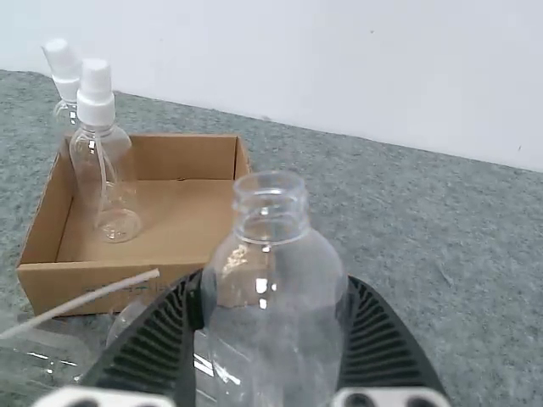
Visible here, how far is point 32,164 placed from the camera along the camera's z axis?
48.3 cm

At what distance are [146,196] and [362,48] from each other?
360mm

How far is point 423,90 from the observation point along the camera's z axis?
572 mm

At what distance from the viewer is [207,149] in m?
0.460

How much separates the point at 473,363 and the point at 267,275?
13.55 inches

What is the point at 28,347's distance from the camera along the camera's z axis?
0.302 meters

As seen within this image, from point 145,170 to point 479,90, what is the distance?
0.483 metres

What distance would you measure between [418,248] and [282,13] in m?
0.360

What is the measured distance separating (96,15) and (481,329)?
0.633 m

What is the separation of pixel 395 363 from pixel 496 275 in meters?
0.434

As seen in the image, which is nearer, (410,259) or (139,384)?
(139,384)

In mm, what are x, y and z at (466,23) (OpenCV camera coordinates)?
(245, -238, 503)

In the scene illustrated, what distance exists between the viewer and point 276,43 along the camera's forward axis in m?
0.554

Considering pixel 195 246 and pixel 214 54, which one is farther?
pixel 214 54

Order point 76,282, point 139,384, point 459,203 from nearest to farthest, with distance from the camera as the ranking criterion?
point 139,384
point 76,282
point 459,203

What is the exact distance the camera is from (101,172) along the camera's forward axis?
354 mm

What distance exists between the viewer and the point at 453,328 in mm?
392

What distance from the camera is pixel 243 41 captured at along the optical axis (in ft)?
1.825

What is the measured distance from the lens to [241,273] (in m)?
0.113

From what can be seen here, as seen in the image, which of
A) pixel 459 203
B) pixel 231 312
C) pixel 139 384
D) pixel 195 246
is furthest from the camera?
pixel 459 203

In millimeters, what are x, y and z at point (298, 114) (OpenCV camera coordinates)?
(31, -146, 623)

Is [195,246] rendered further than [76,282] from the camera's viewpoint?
Yes

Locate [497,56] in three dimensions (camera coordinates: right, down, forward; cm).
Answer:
(30.0, -20.3, 52.7)
